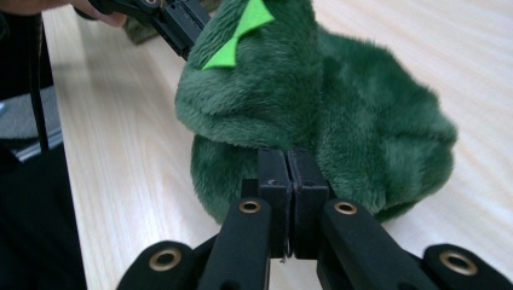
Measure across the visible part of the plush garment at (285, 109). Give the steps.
True size ≈ 11.1 cm
Opposite edges: (177, 111), (438, 107)
Size in the image = √((438 - 177)² + (111 - 107)²) = 261 px
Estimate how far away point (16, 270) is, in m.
0.253
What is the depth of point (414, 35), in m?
0.241
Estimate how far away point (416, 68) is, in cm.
21.9
